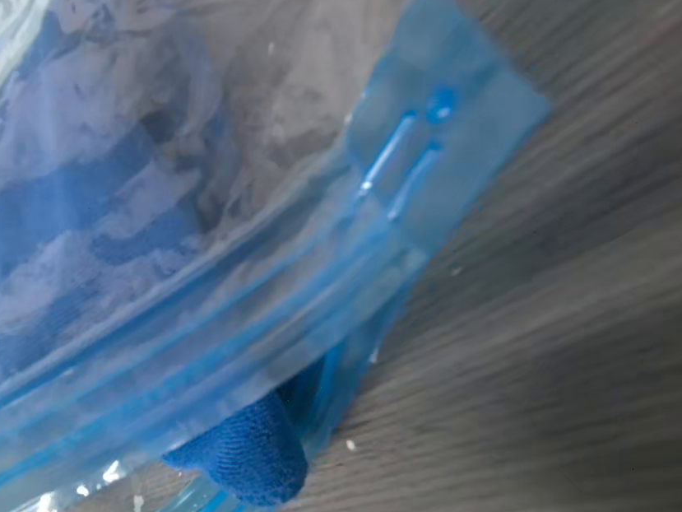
Which of pixel (675, 426) and pixel (357, 425) is at the front, depth-wise? Tell me briefly. -> pixel (675, 426)
Along the viewing direction, how far away is pixel (665, 286), in cm? Tell me briefly. -> About 10.2 centimetres.
Is pixel (429, 382) farther from the camera than pixel (675, 507)? True or false? -> true
Along the viewing direction, how far away is pixel (521, 306), in cm? Tell me briefly. -> About 11.6 centimetres.
Tell me the distance from the viewpoint to pixel (481, 432). Answer in cm. Answer in a sentence. -> It's about 12.0 centimetres away.
dist pixel (675, 426) to pixel (357, 425), in cm? Tell me briefly. -> Close to 6.5 centimetres.
